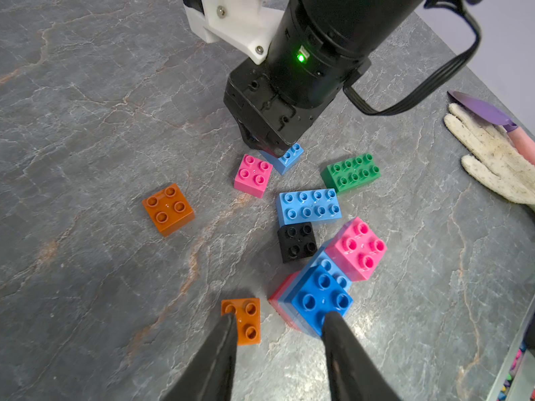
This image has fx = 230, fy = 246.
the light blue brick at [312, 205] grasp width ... 1.2in.
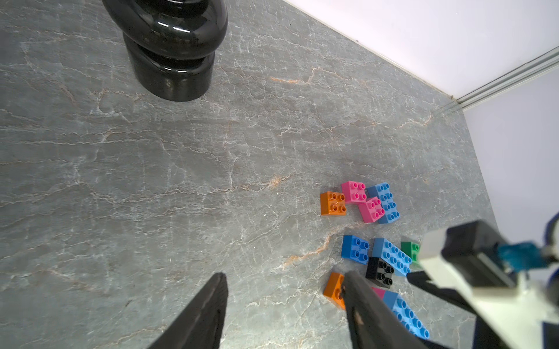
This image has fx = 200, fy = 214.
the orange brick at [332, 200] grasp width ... 1.5in.
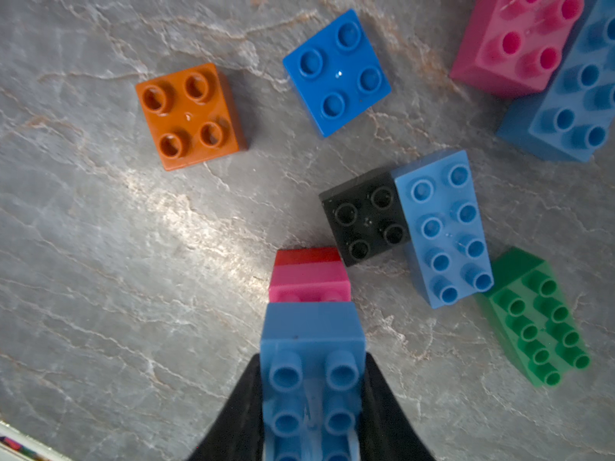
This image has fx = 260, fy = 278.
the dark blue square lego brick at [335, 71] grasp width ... 1.2in.
